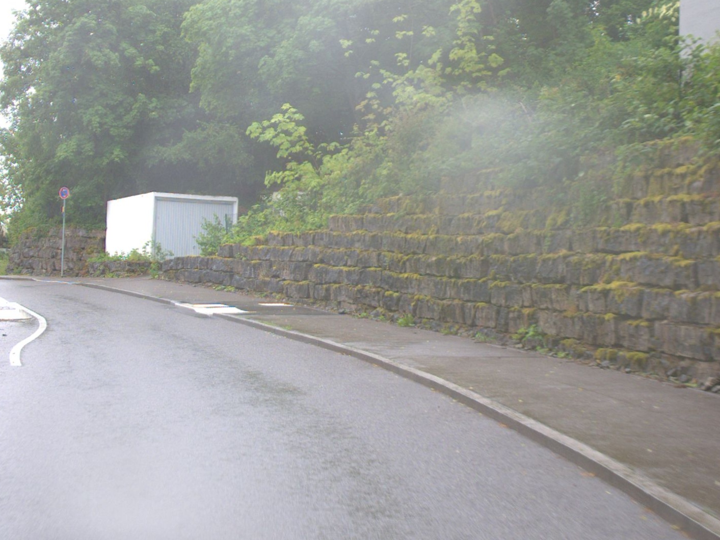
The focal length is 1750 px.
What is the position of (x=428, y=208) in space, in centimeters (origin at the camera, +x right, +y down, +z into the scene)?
(125, -113, 3199)

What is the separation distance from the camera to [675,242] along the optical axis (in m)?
19.9

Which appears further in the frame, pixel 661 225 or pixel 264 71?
pixel 264 71

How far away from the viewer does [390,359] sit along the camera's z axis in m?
22.0

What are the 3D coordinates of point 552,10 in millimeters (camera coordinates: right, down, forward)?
(5795, -7774, 52905)

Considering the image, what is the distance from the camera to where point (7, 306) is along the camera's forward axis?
35.0 meters

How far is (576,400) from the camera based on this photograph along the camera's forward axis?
652 inches

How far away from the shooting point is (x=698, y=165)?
2040 cm

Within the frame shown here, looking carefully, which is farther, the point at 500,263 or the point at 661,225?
the point at 500,263

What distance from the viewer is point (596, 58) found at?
46.2 metres

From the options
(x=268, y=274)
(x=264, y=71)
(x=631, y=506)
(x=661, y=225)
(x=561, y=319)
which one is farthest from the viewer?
(x=264, y=71)

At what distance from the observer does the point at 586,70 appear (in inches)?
1813

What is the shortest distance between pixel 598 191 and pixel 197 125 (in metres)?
45.5

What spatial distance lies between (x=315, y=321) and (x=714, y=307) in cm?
1411

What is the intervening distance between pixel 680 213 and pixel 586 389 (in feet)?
11.3

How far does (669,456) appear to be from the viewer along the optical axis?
12.2 metres

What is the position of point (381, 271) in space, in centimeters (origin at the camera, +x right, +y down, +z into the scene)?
(43, 3, 3400)

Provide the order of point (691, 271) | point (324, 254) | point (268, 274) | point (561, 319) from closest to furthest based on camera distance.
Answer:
point (691, 271)
point (561, 319)
point (324, 254)
point (268, 274)

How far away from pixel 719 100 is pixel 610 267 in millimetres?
2542

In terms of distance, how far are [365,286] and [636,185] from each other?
13.0 meters

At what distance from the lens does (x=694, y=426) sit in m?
14.3

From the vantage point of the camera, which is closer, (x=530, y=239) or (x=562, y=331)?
(x=562, y=331)

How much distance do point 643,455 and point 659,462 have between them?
51cm
